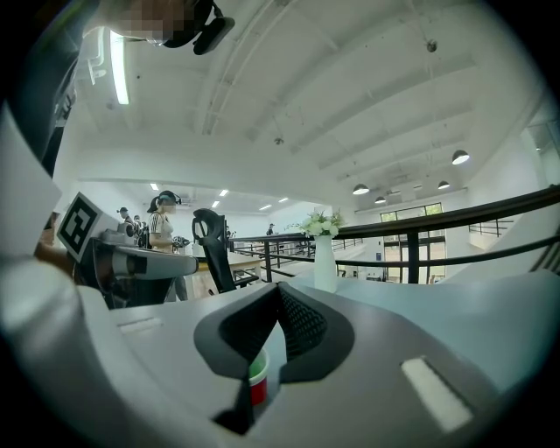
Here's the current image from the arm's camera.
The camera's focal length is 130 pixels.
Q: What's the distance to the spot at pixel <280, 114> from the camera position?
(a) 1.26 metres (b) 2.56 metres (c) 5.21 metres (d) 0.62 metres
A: b
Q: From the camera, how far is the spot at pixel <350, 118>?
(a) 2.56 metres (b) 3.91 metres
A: a
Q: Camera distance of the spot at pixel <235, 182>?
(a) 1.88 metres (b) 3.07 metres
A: b
